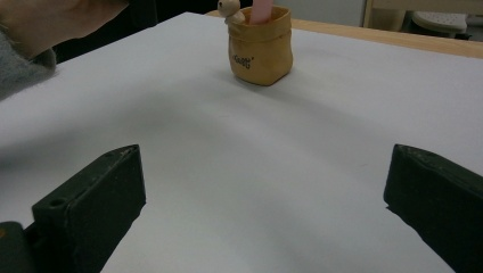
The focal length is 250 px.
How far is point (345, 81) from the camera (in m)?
0.29
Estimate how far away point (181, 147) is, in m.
0.25
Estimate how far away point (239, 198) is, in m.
0.20
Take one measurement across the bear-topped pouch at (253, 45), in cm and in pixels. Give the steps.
Actual span ≈ 7.4 cm
Opposite edges: (229, 47), (289, 44)
Span in the image = √((289 - 229)² + (47 - 44)²) = 60 px
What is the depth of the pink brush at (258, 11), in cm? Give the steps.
Actual span ≈ 2.0 cm
Opposite edges: (252, 11), (270, 13)
Span in the image = √((270 - 252)² + (13 - 11)²) = 18 px
Distance from the camera = focal length · actual span / span in the image = 250 · 2.0 / 18 = 27.8 cm
